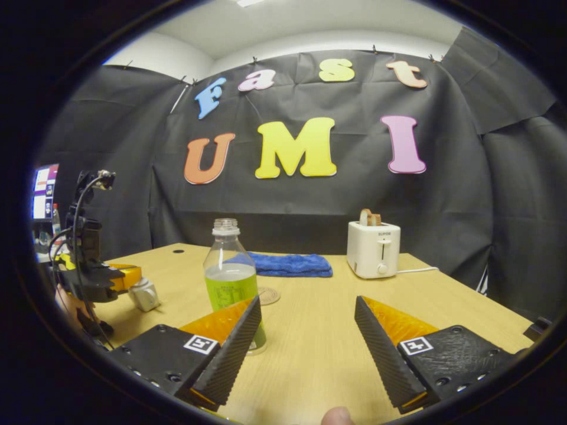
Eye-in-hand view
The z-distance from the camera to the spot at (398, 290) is 36.1 centimeters.
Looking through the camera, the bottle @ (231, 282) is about 18.1 centimeters away.
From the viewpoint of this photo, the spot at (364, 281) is 44.1 centimeters away.
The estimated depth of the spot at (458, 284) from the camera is 31.9 centimeters.
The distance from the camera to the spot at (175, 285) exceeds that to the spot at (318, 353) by 21.5 centimeters.
